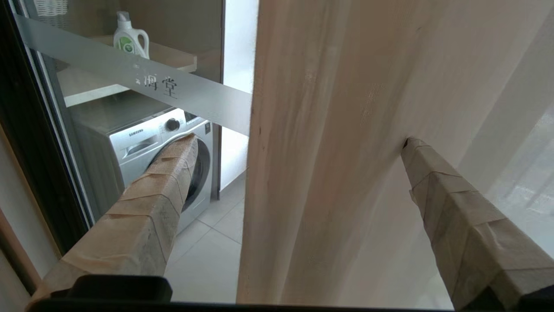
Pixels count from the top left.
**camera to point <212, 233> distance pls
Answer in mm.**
Approximately 1789mm.

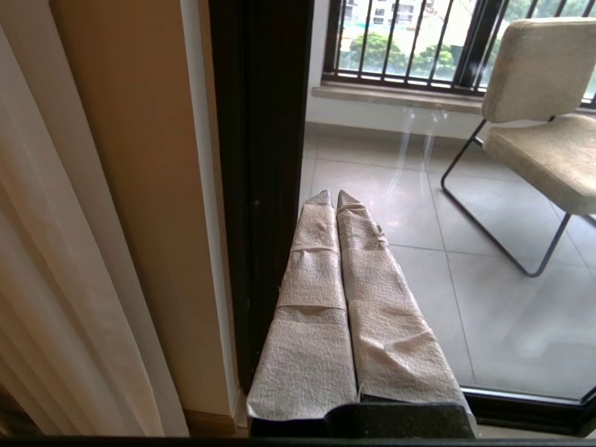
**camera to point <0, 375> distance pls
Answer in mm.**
Approximately 659mm.

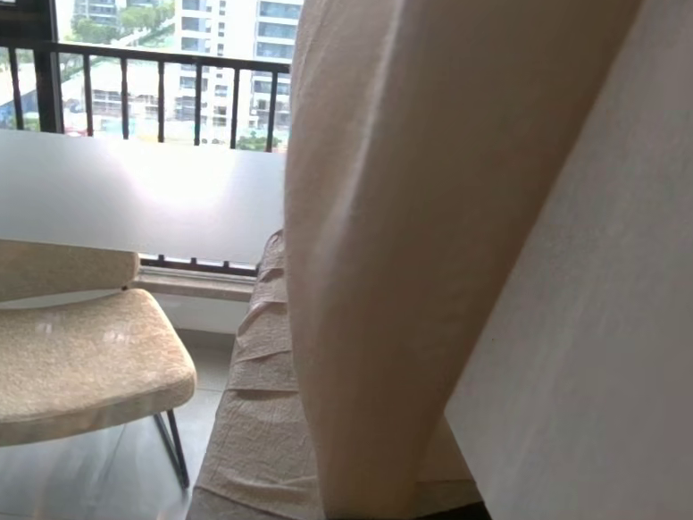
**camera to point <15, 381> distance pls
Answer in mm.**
Approximately 1326mm.

